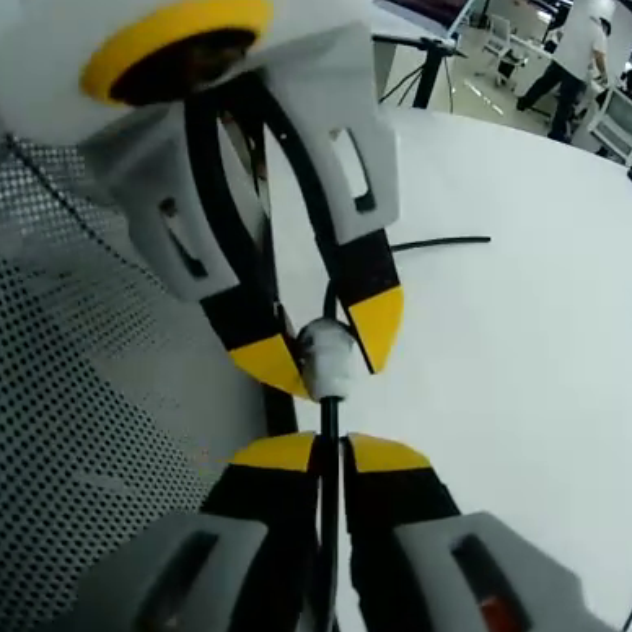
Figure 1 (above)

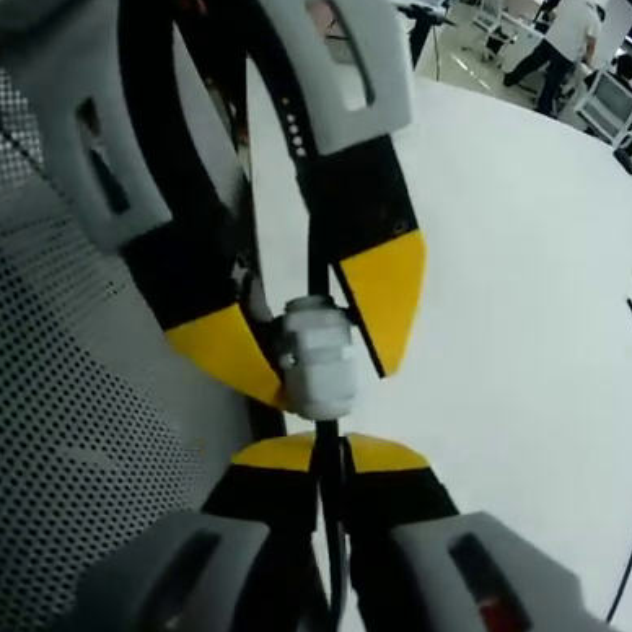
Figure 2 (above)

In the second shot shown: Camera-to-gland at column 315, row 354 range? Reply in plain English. 3.0 inches from the camera.
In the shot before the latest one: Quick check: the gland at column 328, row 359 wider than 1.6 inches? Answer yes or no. No
